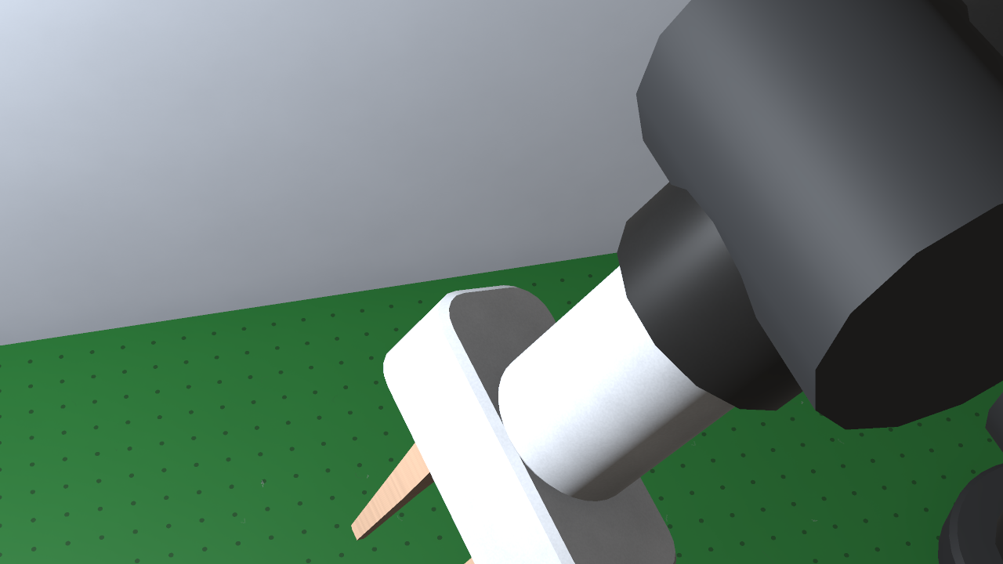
<question>How far off is point (840, 59) from whoever took this picture?
a) 38.6cm
b) 27.0cm</question>
<answer>a</answer>
<question>depth of point (907, 513)
a) 65.6cm
b) 96.1cm</question>
<answer>b</answer>
<question>Estimate the distance from the camera to point (378, 467).
a) 209.0cm
b) 449.2cm
c) 97.2cm
d) 45.2cm</question>
<answer>c</answer>
<question>Of the two, point (814, 218) and point (378, 471), which is closest to the camera?
a) point (814, 218)
b) point (378, 471)</question>
<answer>a</answer>
<question>is point (479, 522) further away than 100cm from cam
a) Yes
b) No</question>
<answer>b</answer>
<question>What's the as-the-crow-flies distance from point (814, 218) to point (378, 467)?
a) 63.3cm
b) 41.1cm
c) 97.7cm
d) 150.6cm</question>
<answer>a</answer>
